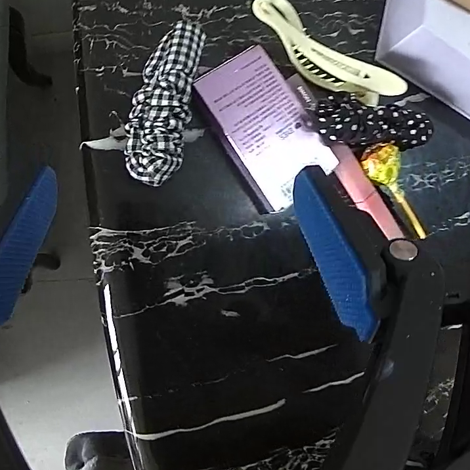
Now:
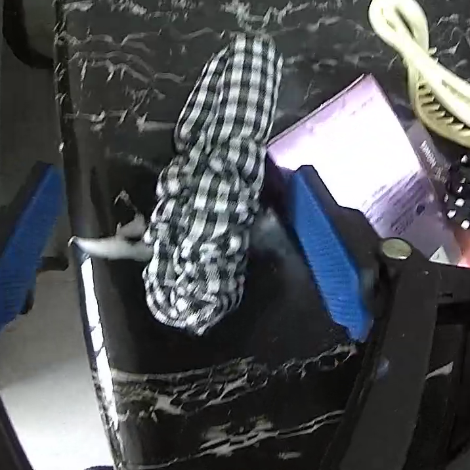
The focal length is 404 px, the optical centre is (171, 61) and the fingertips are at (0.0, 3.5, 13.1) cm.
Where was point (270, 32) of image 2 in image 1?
[201, 23]
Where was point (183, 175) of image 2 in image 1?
[146, 92]
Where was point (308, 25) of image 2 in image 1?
[226, 19]
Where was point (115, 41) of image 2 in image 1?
[110, 28]
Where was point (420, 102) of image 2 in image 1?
[298, 63]
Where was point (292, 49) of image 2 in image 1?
[215, 33]
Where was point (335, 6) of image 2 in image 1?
[245, 7]
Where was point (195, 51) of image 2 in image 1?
[155, 33]
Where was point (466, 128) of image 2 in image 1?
[337, 80]
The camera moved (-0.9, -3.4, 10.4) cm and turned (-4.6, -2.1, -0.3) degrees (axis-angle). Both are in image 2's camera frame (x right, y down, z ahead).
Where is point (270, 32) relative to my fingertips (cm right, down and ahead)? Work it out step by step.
Same point in image 1: (201, 23)
Lens distortion: small
Without the rotation = (201, 23) rotated by (4.6, 2.1, 0.3) degrees = (217, -10)
Shift in x = 217 − 270 = -53 px
Pixels from centre = 217 − 171 = 46 px
Depth = (focal length × move right − pixels from centre × move ahead) ÷ shift = (404 × (-0.9) − 46 × 10.4) ÷ (-53) = (-363.6 − 478.4) ÷ (-53) = -842 ÷ (-53) = 15.9 cm
Right of the camera = (x − centre x) × depth ÷ focal length = (270 − 171) × 15.9 ÷ 404 = 3.9 cm
Down from the camera = (y − centre y) × depth ÷ focal length = (32 − 61) × 15.9 ÷ 404 = -1.1 cm
Offset = (right, down, depth) − fingertips = (3.9, -1.1, 15.9) − (0.0, 3.5, 13.1) = (3.9, -4.6, 2.8) cm
Is that point where the fingertips would close? no
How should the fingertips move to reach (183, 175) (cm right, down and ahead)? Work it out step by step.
Same point in image 1: (146, 92)
Lens distortion: small
Without the rotation = (146, 92) rotated by (4.6, 2.1, 0.3) degrees = (161, 59)
Shift in y = 59 − 175 = -116 px
Pixels from centre = 59 − 61 = -2 px
Depth = (focal length × move down − pixels from centre × move ahead) ÷ shift = (404 × (-3.4) − (-2) × 10.4) ÷ (-116) = (-1373.6 − (-20.8)) ÷ (-116) = -1352.8 ÷ (-116) = 11.7 cm
Right of the camera = (x − centre x) × depth ÷ focal length = (183 − 171) × 11.7 ÷ 404 = 0.3 cm
Down from the camera = (y − centre y) × depth ÷ focal length = (175 − 61) × 11.7 ÷ 404 = 3.3 cm
Offset = (right, down, depth) − fingertips = (0.3, 3.3, 11.7) − (0.0, 3.5, 13.1) = (0.3, -0.2, -1.4) cm
Is that point where the fingertips would close? yes
